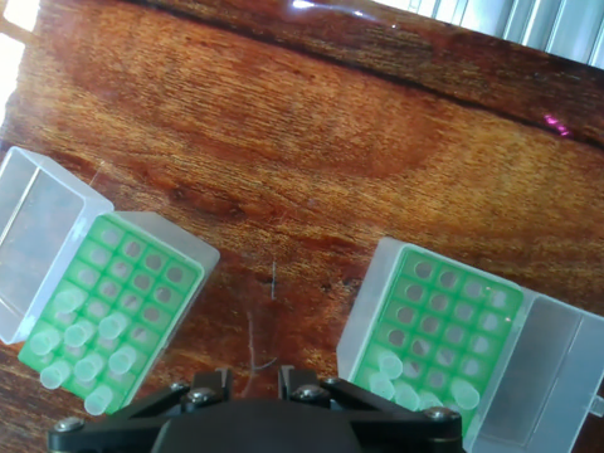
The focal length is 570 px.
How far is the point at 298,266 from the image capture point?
0.529 m

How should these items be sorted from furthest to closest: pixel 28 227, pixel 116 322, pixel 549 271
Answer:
pixel 549 271
pixel 28 227
pixel 116 322

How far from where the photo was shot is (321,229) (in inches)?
20.74

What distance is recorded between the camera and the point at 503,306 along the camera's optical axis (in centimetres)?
39.6

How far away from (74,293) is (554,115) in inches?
16.88

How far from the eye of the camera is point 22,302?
1.547 feet

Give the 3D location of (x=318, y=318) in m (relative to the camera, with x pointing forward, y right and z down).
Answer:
(0.532, 0.016, 0.086)

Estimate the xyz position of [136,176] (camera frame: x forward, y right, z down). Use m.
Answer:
(0.523, -0.155, -0.046)

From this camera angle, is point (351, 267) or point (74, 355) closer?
point (74, 355)

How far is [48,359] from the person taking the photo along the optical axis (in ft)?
1.282

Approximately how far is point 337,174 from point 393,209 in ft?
0.196

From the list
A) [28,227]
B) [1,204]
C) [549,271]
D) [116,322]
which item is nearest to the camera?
[116,322]

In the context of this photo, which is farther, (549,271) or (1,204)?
(549,271)

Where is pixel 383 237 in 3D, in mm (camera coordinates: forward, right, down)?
(527, 74, 10)

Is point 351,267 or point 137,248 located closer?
point 137,248

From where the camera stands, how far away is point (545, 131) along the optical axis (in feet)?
1.714

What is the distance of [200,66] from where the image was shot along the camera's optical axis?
1.694ft

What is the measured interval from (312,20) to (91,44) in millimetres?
205

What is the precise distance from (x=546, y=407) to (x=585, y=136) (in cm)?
23.6

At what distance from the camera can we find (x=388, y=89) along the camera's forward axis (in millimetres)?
519

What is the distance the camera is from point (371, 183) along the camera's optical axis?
524 millimetres

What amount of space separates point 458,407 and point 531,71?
30.4cm

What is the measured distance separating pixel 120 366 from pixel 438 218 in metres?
0.303
